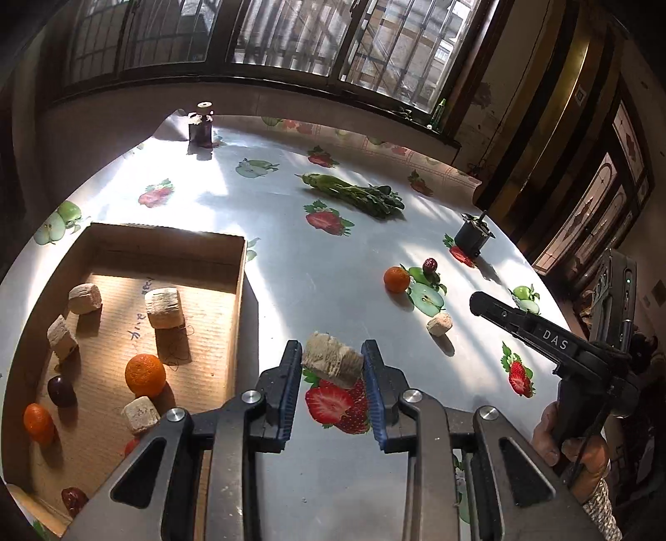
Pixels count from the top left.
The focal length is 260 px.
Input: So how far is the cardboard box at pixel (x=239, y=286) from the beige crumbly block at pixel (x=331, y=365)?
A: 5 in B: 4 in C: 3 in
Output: A: 5 in
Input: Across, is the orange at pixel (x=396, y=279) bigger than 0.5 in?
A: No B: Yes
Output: B: Yes
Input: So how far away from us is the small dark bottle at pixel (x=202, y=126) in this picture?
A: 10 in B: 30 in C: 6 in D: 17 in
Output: D: 17 in
